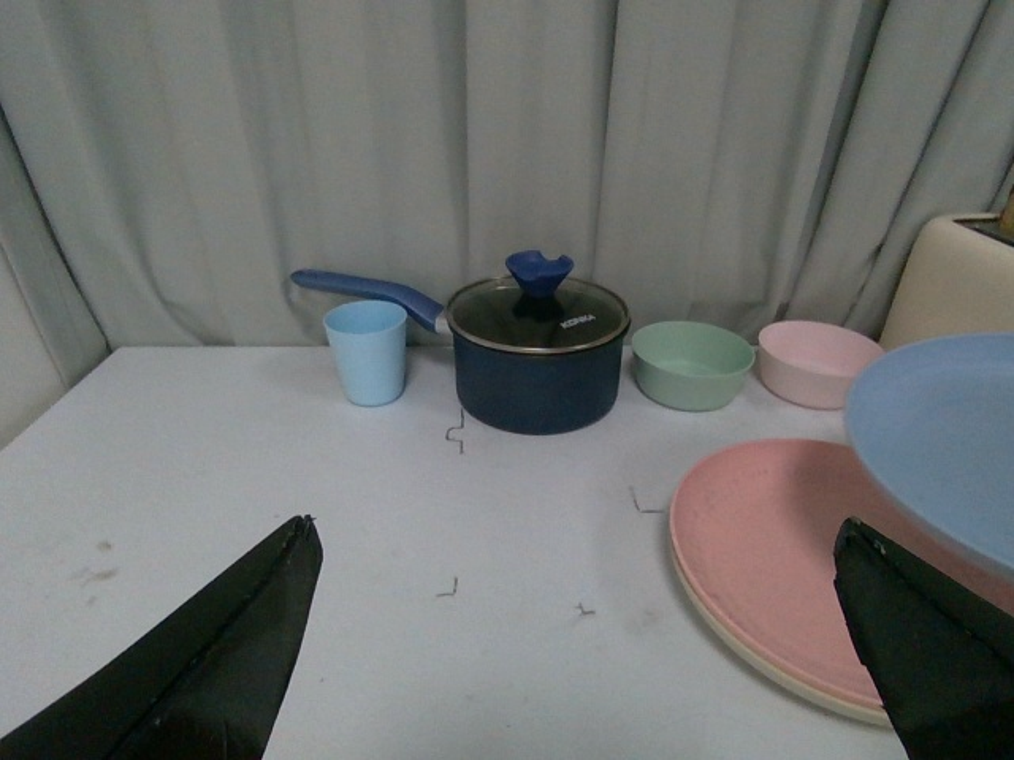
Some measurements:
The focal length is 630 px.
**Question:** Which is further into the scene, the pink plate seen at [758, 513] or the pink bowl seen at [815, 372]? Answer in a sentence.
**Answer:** Ranking the pink plate seen at [758, 513] and the pink bowl seen at [815, 372] by depth, the farther comes out as the pink bowl.

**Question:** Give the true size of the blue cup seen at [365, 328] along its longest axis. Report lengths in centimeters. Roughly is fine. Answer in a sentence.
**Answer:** Along its longest axis, the blue cup seen at [365, 328] measures 10 cm.

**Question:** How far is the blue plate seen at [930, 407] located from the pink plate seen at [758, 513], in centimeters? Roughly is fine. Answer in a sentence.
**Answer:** The distance separating the blue plate seen at [930, 407] and the pink plate seen at [758, 513] is roughly 14 cm.

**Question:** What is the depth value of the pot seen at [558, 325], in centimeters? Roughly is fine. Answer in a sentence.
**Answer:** The pot seen at [558, 325] lies at roughly 55 cm from the camera.

